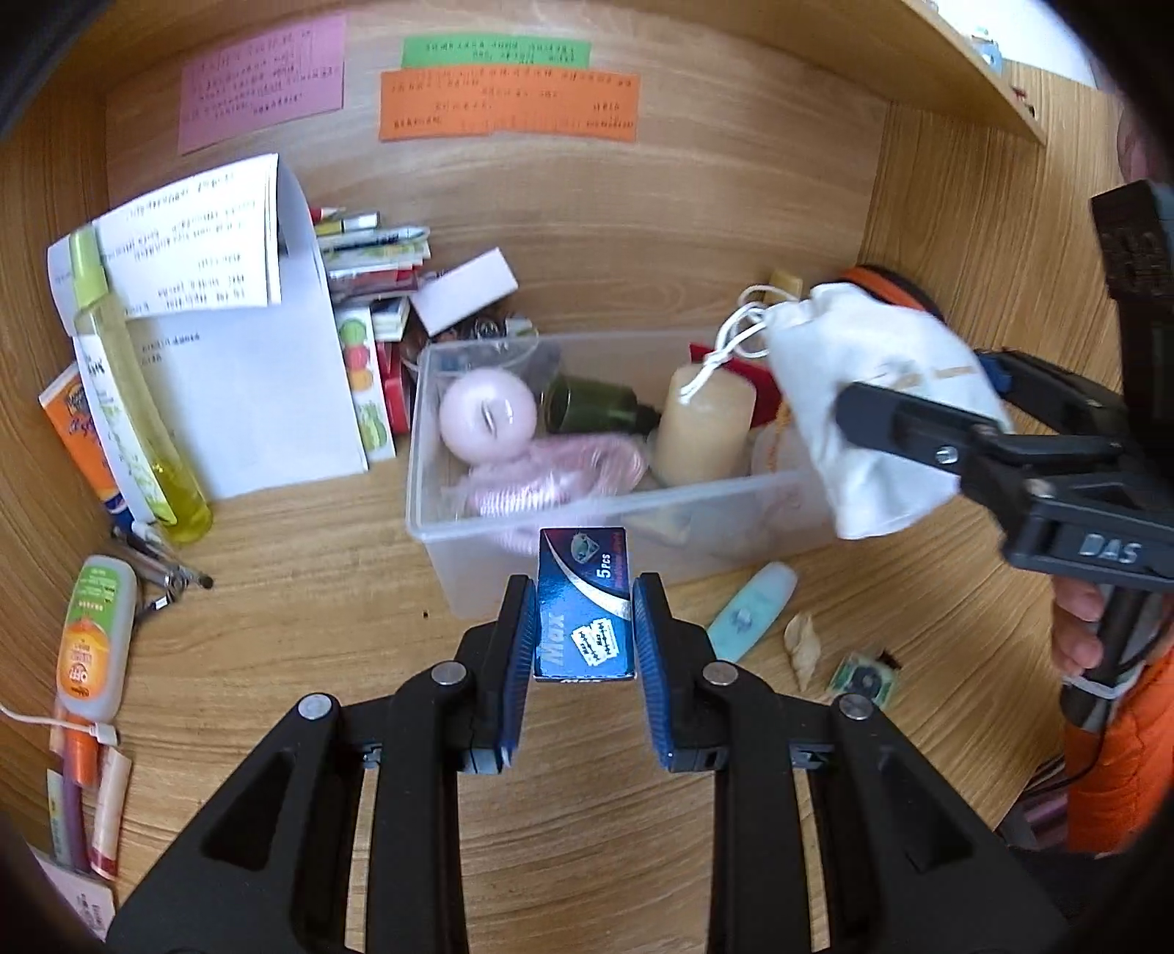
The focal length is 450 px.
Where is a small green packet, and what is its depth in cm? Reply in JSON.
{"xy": [866, 679], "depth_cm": 17.8}
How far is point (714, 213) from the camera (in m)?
0.375
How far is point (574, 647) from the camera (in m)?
0.113
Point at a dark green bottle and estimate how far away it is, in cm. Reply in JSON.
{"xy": [591, 403], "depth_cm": 28.4}
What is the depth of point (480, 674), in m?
0.079
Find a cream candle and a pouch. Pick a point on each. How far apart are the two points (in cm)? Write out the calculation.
Cream candle: at (705, 425), depth ≈ 25.3 cm
Pouch: at (834, 345), depth ≈ 12.8 cm
Difference in the image plane ≈ 2.0 cm
Depth difference = 25.3 − 12.8 = 12.5 cm
Distance = √(difference in the image plane² + depth difference²) = √(2.0² + 12.5²) = 12.7 cm
